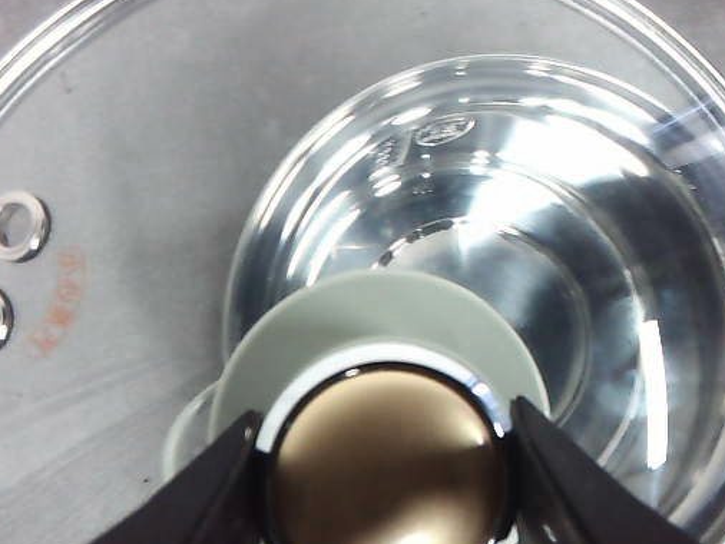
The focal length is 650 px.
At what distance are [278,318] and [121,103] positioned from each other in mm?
346

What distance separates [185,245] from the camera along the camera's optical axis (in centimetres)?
41.1

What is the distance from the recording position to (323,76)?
0.431m

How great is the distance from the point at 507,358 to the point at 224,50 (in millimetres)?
364

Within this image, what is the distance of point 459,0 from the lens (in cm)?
44.2

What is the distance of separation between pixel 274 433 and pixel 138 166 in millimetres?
349

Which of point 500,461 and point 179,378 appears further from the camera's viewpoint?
point 179,378

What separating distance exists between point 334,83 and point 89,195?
0.170m

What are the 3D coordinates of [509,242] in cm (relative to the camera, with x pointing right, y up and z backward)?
(8.3, 1.7, -36.5)

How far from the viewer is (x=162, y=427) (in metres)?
0.394

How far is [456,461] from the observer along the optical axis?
101mm

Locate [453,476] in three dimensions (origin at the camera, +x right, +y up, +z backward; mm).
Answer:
(14, -31, -99)

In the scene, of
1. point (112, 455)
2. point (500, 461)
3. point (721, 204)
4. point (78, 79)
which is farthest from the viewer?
point (78, 79)

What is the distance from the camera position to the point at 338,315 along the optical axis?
124mm

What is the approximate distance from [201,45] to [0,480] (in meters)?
0.290

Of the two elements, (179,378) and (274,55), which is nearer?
(179,378)

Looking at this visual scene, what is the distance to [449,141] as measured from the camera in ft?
0.922

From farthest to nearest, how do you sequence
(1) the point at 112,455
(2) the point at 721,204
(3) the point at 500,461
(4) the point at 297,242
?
(1) the point at 112,455 → (4) the point at 297,242 → (2) the point at 721,204 → (3) the point at 500,461

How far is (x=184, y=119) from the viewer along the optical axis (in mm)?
424

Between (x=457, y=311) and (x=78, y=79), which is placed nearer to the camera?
(x=457, y=311)

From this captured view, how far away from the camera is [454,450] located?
102mm

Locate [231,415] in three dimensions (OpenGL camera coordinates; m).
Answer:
(-0.025, -0.028, -0.129)

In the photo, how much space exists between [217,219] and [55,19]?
0.263 meters
